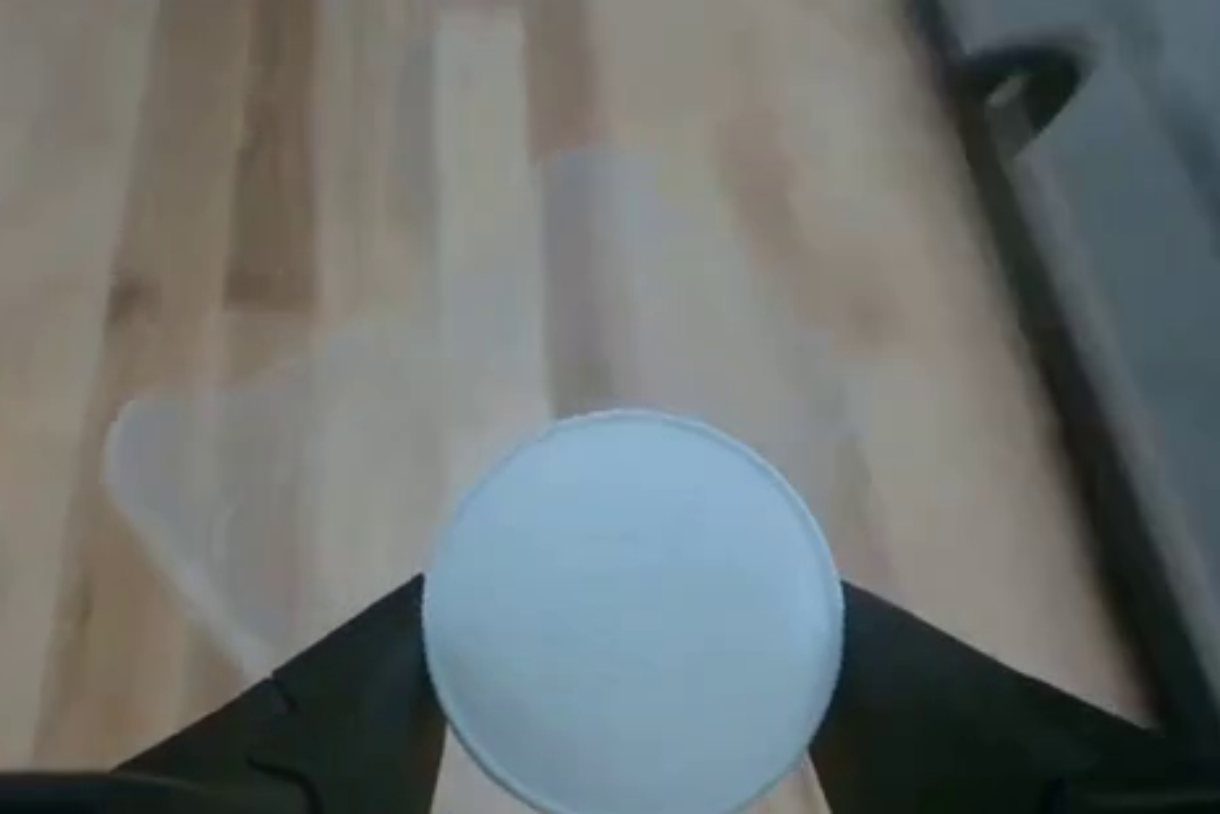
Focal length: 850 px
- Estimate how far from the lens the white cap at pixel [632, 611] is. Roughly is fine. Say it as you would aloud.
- Four inches.
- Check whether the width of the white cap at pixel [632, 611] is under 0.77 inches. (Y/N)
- N.
